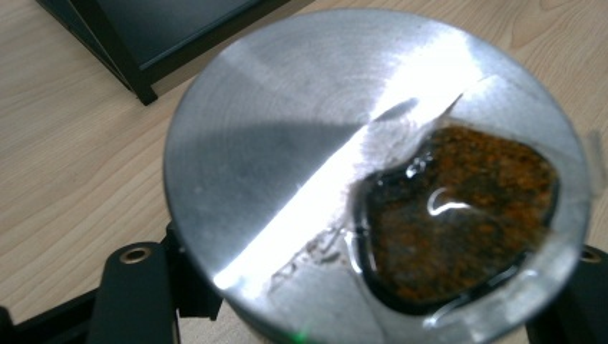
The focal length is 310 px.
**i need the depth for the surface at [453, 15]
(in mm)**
Maybe 265 millimeters.

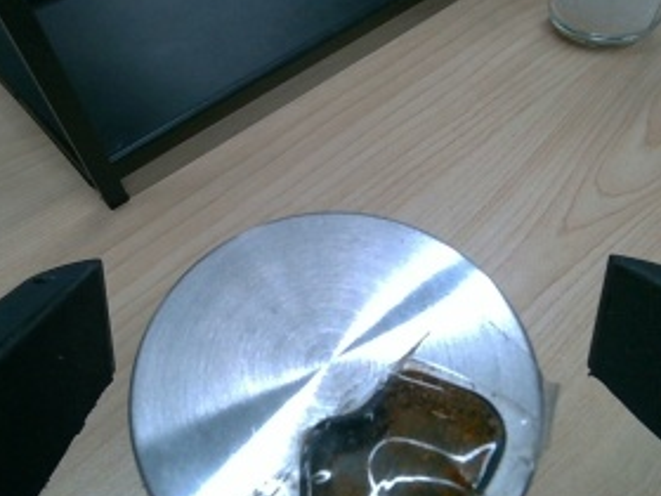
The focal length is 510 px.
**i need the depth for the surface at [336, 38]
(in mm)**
Maybe 319 millimeters.

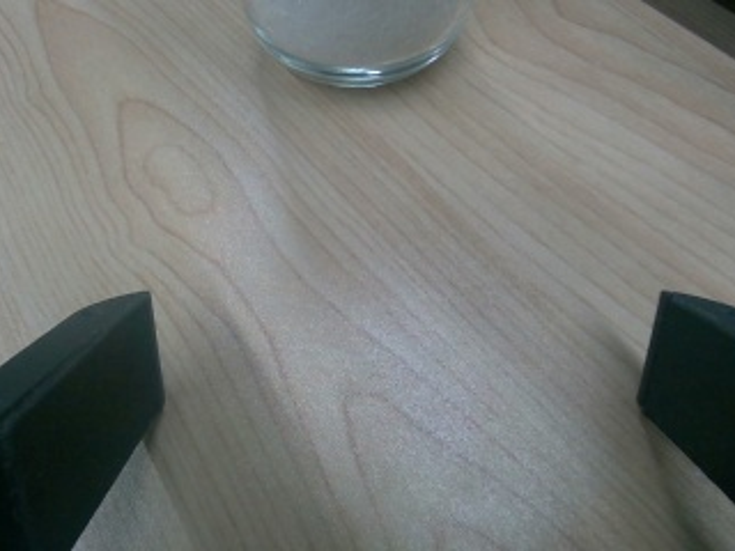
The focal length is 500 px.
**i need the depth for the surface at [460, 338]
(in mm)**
Maybe 143 millimeters.

